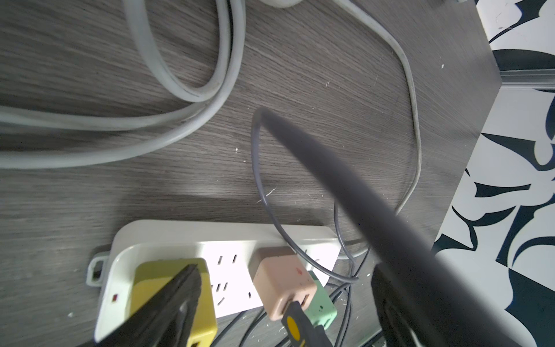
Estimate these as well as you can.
the yellow charger at <155, 273> forward offset from fingertips along the approach axis (inches) = 0.5
estimated depth of the white power strip (inches) = 5.9
TCP correction for the green charger at <321, 312> (inches) = 1.3 right, 3.8 down
